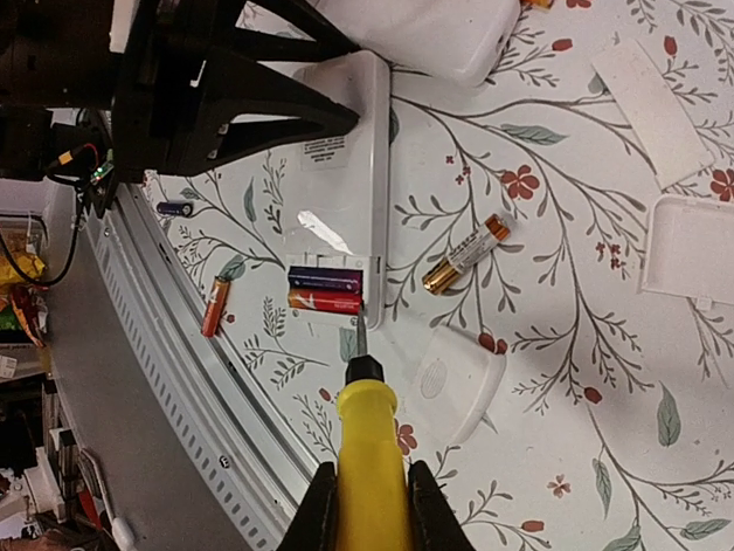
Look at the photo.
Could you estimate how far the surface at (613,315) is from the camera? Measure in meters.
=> 0.135 m.
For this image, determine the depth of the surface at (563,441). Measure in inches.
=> 5.7 in.
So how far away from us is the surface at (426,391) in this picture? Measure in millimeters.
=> 176 mm.
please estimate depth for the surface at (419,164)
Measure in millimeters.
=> 179 mm.
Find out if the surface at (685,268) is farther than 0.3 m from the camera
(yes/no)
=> No.
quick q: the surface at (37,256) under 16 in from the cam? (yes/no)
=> No.
